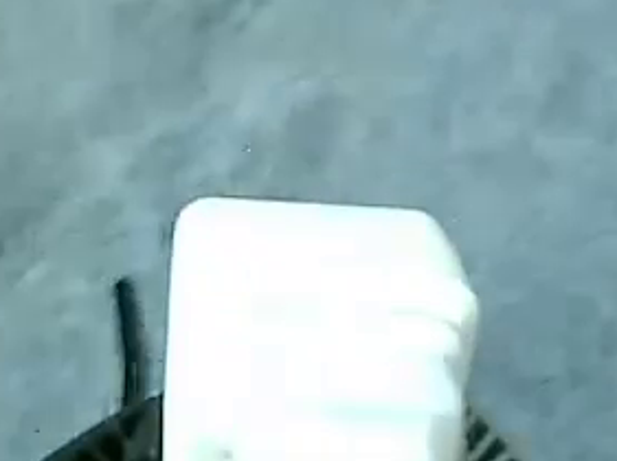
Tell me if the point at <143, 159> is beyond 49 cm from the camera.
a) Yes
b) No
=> b
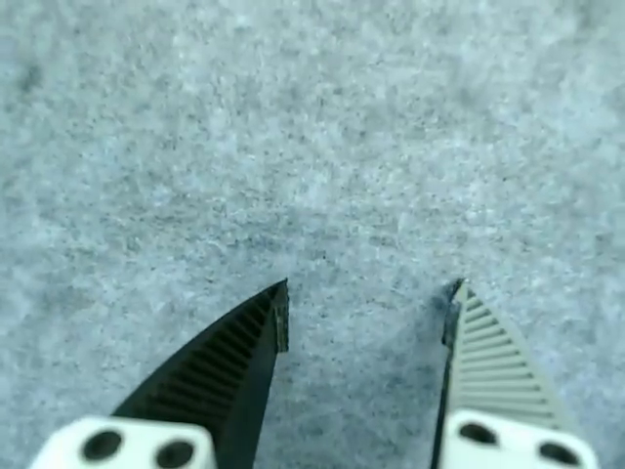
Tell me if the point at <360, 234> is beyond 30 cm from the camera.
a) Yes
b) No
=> b
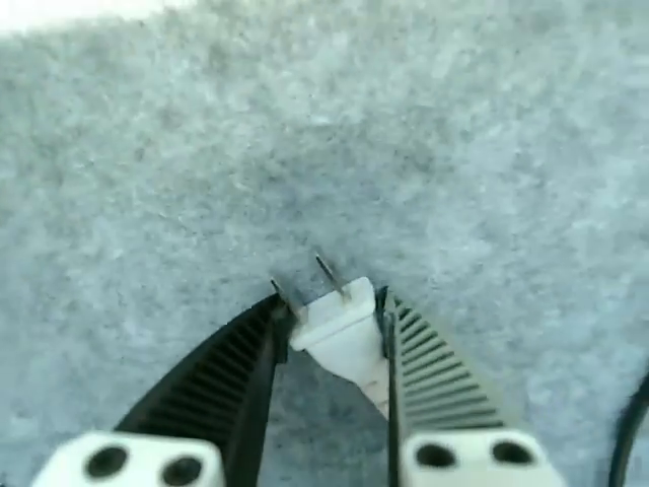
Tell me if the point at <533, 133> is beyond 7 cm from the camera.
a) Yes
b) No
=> a
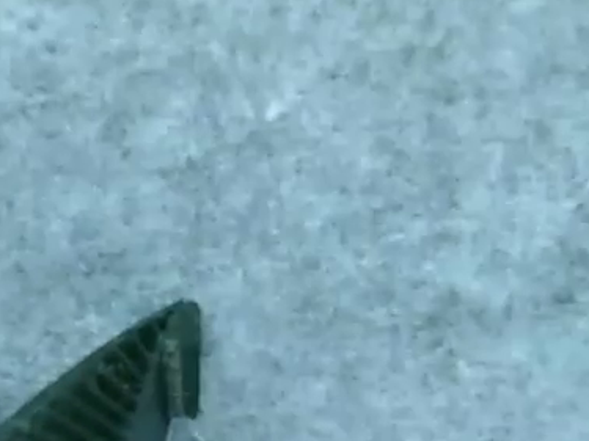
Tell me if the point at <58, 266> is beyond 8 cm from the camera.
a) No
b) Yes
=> b
